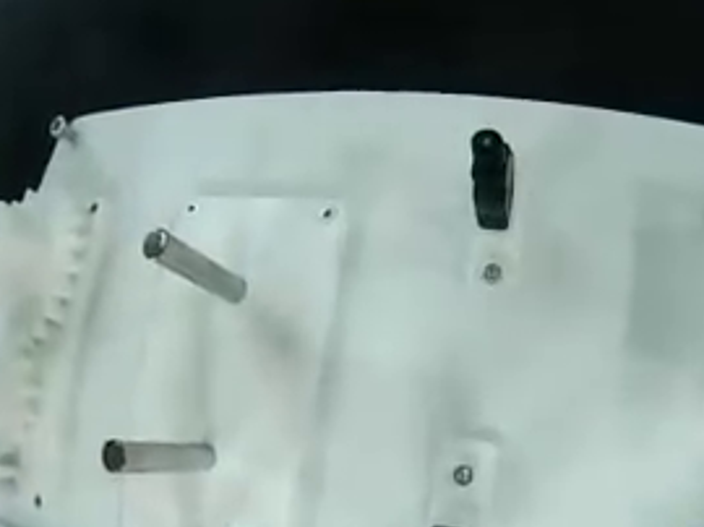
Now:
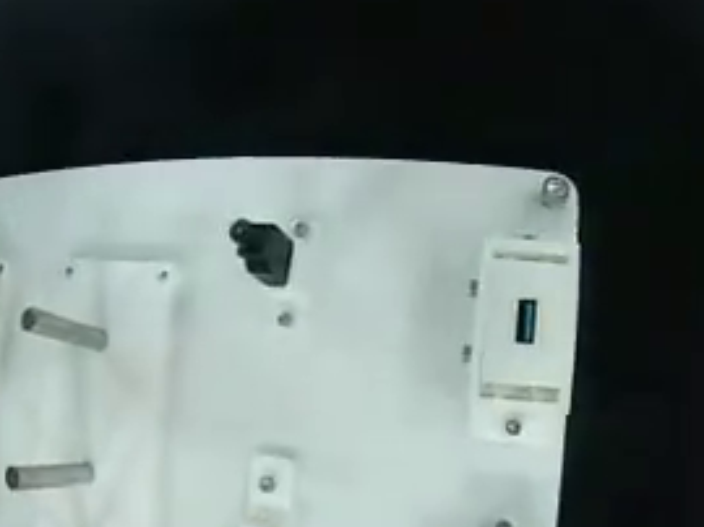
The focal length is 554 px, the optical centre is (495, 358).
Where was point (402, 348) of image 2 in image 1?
[632, 312]
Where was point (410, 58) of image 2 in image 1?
[602, 13]
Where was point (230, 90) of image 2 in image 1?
[394, 26]
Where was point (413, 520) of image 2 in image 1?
[638, 513]
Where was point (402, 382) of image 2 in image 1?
[633, 351]
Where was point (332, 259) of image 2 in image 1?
[543, 207]
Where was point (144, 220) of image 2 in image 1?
[293, 156]
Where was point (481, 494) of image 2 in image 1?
out of view
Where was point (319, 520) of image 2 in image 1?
[525, 514]
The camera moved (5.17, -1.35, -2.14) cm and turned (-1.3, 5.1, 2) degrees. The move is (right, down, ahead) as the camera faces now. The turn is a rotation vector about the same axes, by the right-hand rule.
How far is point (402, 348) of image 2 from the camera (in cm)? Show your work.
In image 1: (632, 312)
Lens distortion: small
Without the rotation = (632, 312) rotated by (1.3, -5.1, -2) degrees = (579, 296)
Parallax in x = 579 - 402 = 177 px
Pixels from centre = 579 - 495 = 84 px
Depth = (focal length * move right - pixels from centre * move ahead) / parallax = (554 * 5.17 - 84 * (-2.14)) / 177 = (2864.18 - (-179.76)) / 177 = 3043.94 / 177 = 17.2 cm
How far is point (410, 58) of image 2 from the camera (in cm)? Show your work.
In image 1: (602, 13)
Lens distortion: too large to triangulate
Estimated depth ≈ 19.0 cm
